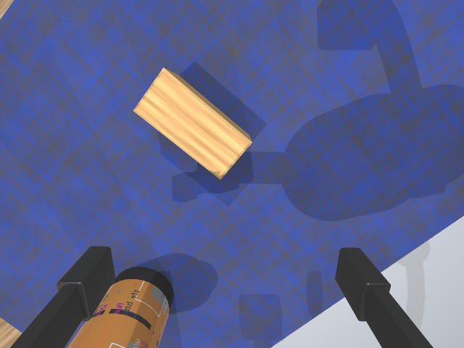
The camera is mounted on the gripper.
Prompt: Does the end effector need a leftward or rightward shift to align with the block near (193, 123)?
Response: Left

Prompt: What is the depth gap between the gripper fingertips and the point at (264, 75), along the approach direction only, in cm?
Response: Roughly 7.5 cm

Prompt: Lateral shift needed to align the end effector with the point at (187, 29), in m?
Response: Left 0.024 m

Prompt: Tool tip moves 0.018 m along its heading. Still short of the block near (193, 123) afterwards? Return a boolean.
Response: True

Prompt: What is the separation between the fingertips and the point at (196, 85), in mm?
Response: Roughly 114 mm

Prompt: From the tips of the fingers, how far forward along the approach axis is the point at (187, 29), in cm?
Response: Roughly 7.7 cm

